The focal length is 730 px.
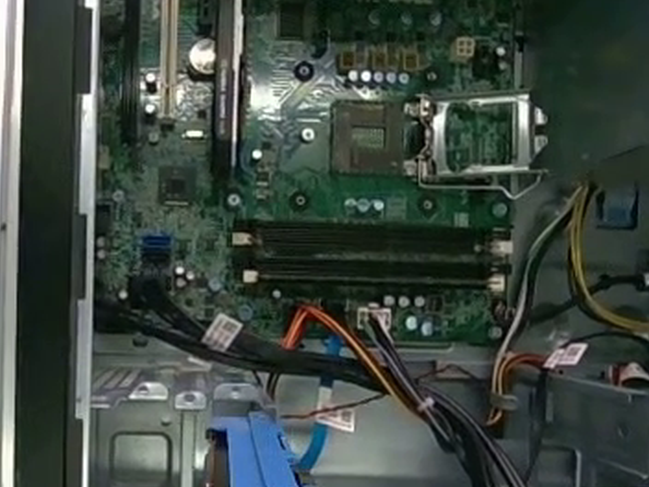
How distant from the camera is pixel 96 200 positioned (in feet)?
1.34

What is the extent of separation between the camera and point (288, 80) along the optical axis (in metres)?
0.44

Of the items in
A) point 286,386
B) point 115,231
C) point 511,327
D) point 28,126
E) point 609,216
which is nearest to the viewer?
point 28,126

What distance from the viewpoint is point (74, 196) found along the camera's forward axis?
0.849ft

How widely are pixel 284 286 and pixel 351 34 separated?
152 mm

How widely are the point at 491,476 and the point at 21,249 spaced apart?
0.24m

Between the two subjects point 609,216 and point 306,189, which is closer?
point 306,189

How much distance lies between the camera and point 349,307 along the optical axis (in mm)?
422

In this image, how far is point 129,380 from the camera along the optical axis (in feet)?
1.12

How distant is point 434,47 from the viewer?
0.45 meters

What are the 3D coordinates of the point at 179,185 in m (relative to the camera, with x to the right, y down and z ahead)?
(-0.083, -0.033, 0.418)

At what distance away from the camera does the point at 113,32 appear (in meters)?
0.42

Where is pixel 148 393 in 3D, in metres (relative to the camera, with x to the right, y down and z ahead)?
(-0.067, 0.058, 0.273)

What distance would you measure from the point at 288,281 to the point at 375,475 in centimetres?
13.3

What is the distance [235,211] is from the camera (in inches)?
16.71

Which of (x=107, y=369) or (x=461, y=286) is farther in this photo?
(x=461, y=286)

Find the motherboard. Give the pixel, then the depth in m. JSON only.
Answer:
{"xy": [332, 141], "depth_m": 0.435}

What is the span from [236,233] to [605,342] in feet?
0.75
